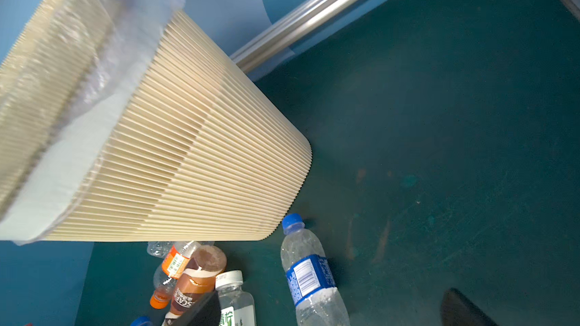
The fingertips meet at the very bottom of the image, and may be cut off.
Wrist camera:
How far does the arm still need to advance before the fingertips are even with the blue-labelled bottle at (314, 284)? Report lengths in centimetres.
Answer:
12 centimetres
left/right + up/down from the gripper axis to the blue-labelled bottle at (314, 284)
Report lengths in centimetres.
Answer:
left by 1 centimetre, down by 15 centimetres
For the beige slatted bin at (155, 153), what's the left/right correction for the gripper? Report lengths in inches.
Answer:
left by 5 inches
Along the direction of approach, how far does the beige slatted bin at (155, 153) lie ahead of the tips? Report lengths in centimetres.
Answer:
12 centimetres
